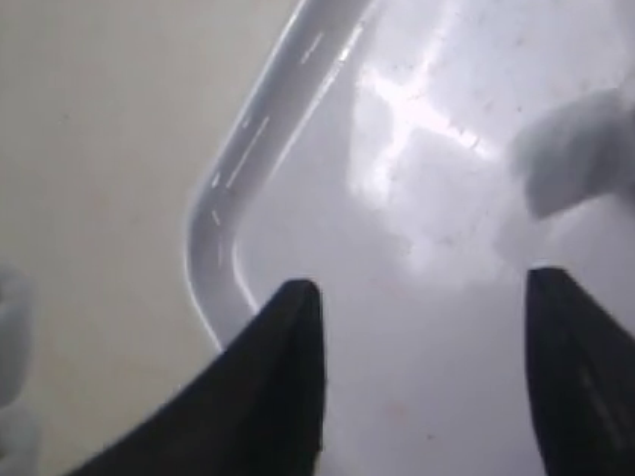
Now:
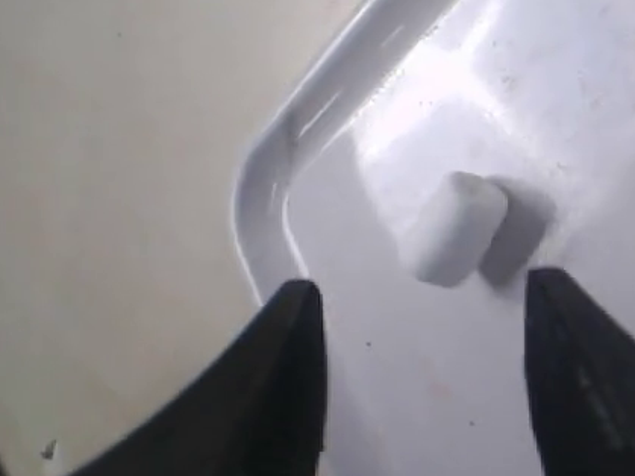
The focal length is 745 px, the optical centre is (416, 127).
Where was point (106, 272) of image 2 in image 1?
[84, 348]
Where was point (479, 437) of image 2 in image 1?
[437, 445]
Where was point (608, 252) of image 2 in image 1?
[518, 244]
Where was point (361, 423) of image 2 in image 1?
[329, 452]
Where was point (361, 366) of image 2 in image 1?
hidden
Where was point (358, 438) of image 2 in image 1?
[328, 468]
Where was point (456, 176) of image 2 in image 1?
moved
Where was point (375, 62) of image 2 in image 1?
[293, 102]
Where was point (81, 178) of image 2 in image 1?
[49, 261]
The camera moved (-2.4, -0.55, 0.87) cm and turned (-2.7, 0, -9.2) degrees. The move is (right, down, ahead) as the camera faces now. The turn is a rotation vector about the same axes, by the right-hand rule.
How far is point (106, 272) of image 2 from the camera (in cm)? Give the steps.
In image 1: (84, 348)
Lens distortion: small
Without the rotation = (84, 348) rotated by (2.7, 0, 9.2) degrees = (60, 255)
Disparity in x = 60 - 106 = -46 px
Pixels from centre = 60 - 416 = -356 px
Depth = (focal length × move right - pixels from centre × move ahead) / disparity = (745 × (-2.4) - (-356) × 0.87) / (-46) = (-1788 - (-309.72)) / (-46) = -1478.28 / (-46) = 32.1 cm
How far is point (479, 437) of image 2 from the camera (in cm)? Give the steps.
In image 1: (437, 445)
Lens distortion: small
Without the rotation = (437, 445) rotated by (2.7, 0, 9.2) degrees = (389, 404)
Disparity in x = 389 - 479 = -90 px
Pixels from centre = 389 - 416 = -27 px
Depth = (focal length × move right - pixels from centre × move ahead) / disparity = (745 × (-2.4) - (-27) × 0.87) / (-90) = (-1788 - (-23.49)) / (-90) = -1764.51 / (-90) = 19.6 cm
